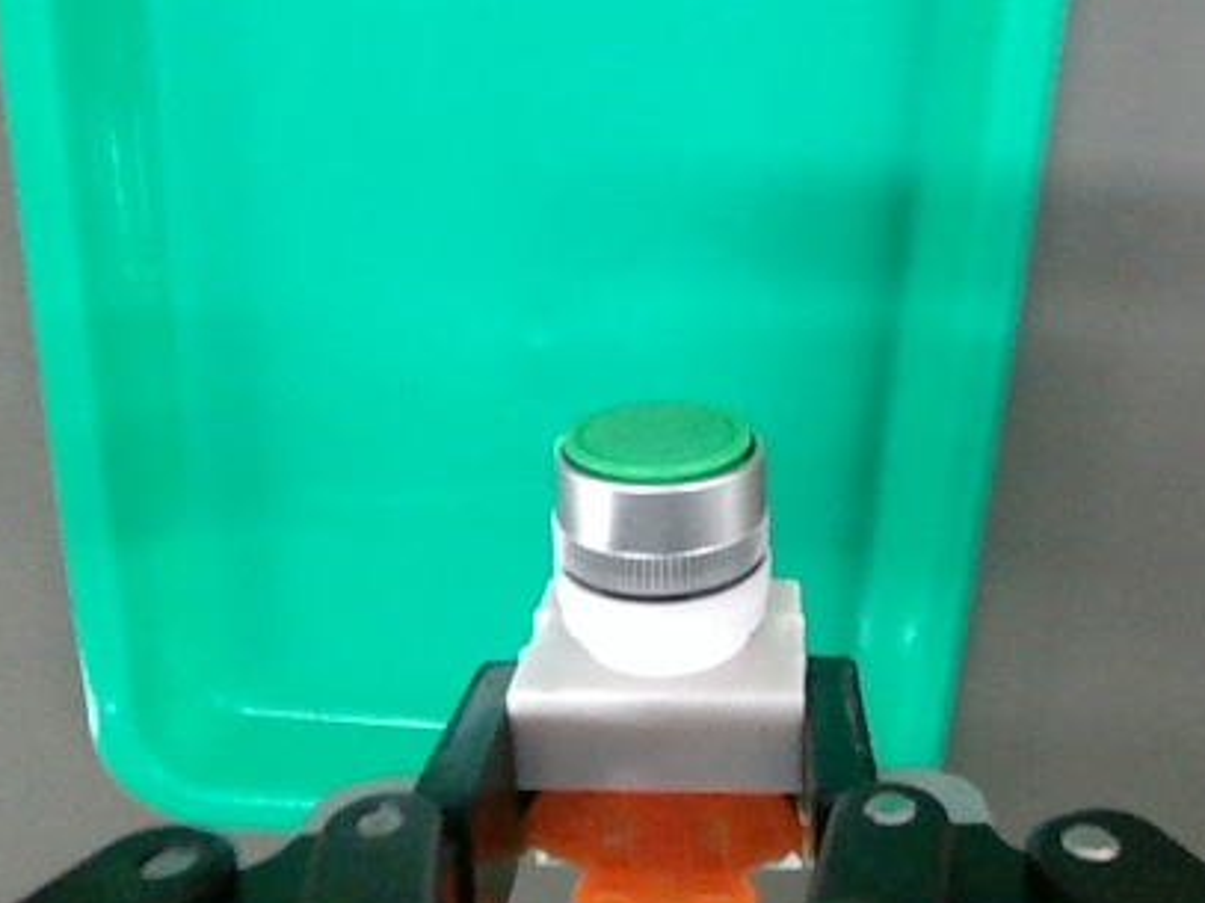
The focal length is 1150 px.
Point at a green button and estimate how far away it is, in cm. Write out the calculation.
Location: (661, 445)
Edges: (564, 444), (753, 444)
Span in pixels = 753 − 564 = 189 px
Real span ≈ 2.4 cm
Depth = focal length × real span ÷ span in pixels = 1150 × 2.4 ÷ 189 = 14.6 cm
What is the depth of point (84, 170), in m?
0.301
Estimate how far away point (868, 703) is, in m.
0.368
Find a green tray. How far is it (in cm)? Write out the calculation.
Location: (498, 63)
Edges: (22, 226), (1016, 312)
Span in pixels = √((1016 − 22)² + (312 − 226)²) = 998 px
Real span ≈ 26.3 cm
Depth = focal length × real span ÷ span in pixels = 1150 × 26.3 ÷ 998 = 30.3 cm
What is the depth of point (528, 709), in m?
0.143
